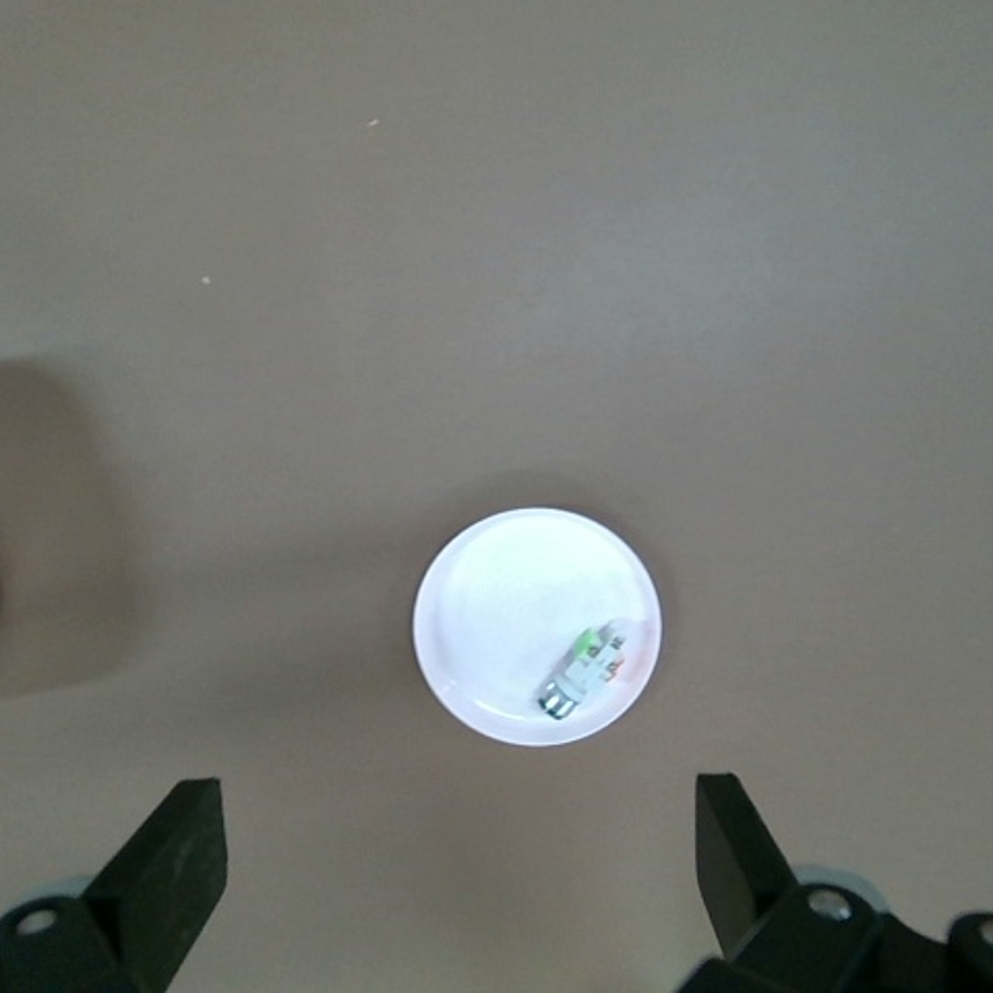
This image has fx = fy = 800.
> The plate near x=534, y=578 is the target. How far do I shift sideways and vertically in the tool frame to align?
Right 3.1 cm, down 5.0 cm.
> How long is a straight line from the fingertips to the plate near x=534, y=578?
About 44.1 cm.
